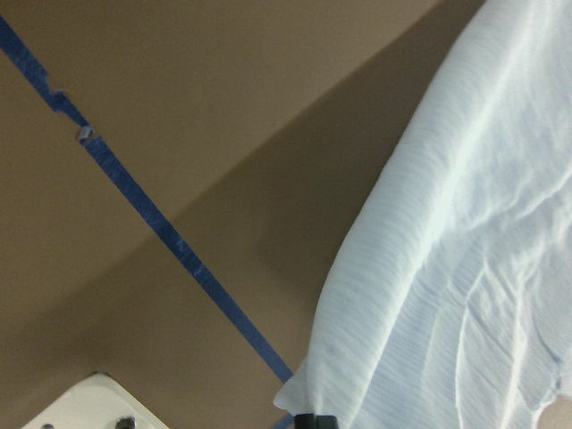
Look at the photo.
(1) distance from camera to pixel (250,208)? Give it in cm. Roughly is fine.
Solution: 26 cm
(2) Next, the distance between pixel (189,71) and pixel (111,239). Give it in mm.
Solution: 107 mm
